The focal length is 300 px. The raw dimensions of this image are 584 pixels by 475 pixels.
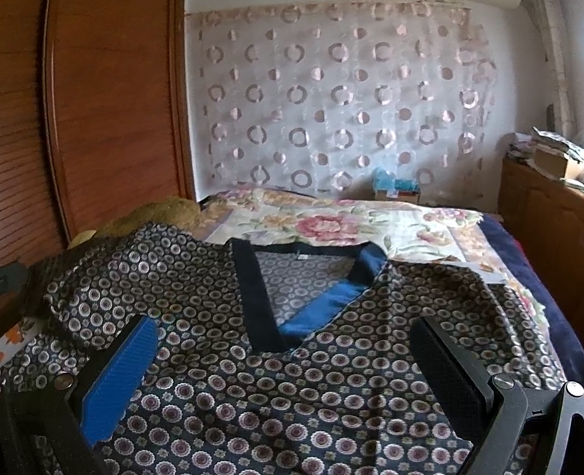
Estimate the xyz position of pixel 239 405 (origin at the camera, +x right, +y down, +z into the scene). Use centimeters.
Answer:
(-4.1, 13.5, 21.1)

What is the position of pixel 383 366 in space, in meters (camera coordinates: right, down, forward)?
(0.086, 0.120, 0.253)

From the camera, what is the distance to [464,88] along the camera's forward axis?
1.641 metres

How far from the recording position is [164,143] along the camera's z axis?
3.990 ft

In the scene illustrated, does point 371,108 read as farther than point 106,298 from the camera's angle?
Yes

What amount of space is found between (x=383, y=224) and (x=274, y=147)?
122.4 centimetres

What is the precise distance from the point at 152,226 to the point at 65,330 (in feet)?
0.742

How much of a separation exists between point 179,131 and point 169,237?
1.063 metres

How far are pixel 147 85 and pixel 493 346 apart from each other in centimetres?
135.8

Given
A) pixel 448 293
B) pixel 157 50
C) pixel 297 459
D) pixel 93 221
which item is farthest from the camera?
pixel 157 50

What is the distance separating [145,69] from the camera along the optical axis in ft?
3.246

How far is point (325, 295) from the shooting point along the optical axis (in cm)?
36.3

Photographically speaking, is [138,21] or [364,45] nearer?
[138,21]

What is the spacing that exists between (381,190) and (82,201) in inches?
67.62

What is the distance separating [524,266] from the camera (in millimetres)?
865

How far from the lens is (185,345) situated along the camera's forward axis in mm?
281

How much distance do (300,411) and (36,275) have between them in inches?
16.21

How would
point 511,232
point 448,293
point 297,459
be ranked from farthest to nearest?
point 511,232 > point 448,293 > point 297,459

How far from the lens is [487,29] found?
140.5cm

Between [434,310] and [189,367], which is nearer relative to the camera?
[189,367]

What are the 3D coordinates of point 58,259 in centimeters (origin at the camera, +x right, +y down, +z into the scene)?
(-37.6, 3.7, 37.4)

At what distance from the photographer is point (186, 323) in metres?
0.309

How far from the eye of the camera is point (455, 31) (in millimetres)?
1485
